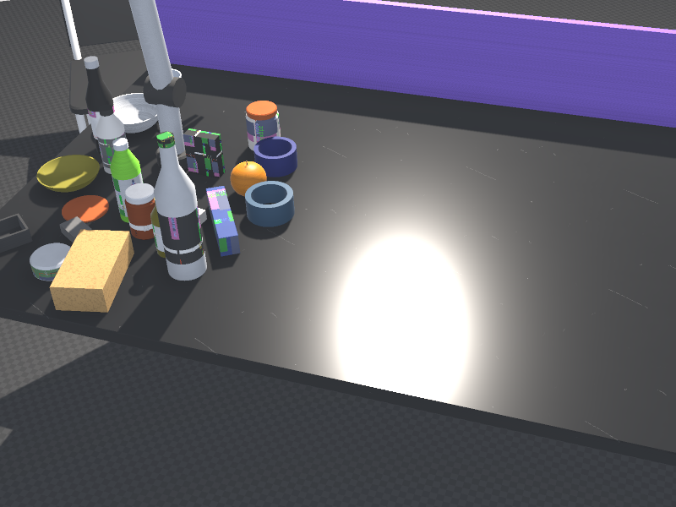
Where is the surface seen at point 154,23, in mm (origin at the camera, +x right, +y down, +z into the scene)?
(-373, -467, 1896)

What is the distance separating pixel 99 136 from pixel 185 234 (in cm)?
46.2

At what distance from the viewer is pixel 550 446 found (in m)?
2.564

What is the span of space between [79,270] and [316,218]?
49.7 centimetres

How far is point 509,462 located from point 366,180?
94.9 centimetres

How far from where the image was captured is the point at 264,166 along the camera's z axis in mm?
2076

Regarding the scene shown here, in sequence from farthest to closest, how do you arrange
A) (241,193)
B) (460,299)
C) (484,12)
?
(484,12) > (241,193) > (460,299)

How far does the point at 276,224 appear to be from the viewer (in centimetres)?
193.7

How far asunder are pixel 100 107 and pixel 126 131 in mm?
183

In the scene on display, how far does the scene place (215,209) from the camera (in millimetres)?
1914

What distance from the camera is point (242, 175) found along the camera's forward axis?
1981mm

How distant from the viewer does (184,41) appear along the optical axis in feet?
8.191

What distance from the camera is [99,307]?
1.734 m

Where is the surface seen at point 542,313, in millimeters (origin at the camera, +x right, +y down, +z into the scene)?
(371, 108, 1700)

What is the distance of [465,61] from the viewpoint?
7.446 feet

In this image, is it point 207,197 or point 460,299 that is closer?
point 460,299

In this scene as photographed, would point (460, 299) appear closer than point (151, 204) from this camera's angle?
Yes
